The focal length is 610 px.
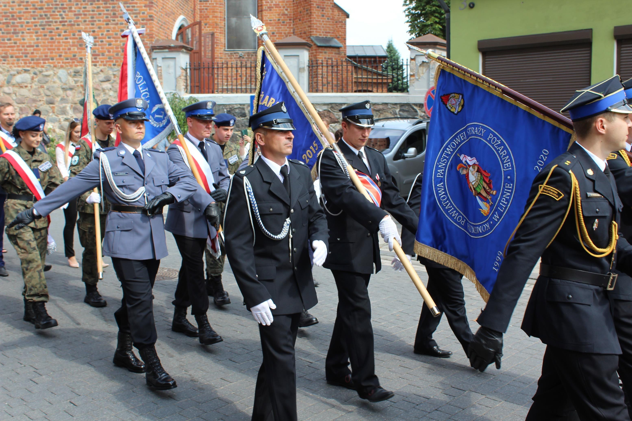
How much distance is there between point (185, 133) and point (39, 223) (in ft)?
39.9

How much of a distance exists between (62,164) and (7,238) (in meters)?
3.19

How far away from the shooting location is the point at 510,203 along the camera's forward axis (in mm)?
3850

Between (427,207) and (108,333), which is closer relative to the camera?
(427,207)

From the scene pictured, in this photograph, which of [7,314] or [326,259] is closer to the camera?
[326,259]

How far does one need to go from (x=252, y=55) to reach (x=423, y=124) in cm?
1152

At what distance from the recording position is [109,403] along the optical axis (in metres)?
4.34

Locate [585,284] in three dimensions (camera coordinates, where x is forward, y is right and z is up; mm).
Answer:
(2830, 1255, -344)

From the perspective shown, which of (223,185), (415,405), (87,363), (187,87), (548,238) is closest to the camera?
(548,238)

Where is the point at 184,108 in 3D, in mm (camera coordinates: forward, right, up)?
(6109, -1329, 1023)

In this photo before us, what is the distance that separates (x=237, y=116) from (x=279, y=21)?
705cm

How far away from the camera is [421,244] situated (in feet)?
14.9

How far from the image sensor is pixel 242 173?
3637 mm

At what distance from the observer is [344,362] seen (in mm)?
4582

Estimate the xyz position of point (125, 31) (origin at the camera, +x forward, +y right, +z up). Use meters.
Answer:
(6.36, -2.00, 1.88)

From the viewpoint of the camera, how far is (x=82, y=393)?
177 inches

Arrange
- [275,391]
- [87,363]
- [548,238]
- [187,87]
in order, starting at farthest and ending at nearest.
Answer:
[187,87] > [87,363] > [275,391] > [548,238]

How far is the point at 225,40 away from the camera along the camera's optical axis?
24.3 meters

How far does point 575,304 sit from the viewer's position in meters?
2.81

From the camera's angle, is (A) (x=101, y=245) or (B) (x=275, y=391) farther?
(A) (x=101, y=245)

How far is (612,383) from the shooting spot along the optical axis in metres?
2.75

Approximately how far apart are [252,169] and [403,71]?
14963mm

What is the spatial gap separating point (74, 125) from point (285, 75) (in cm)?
556
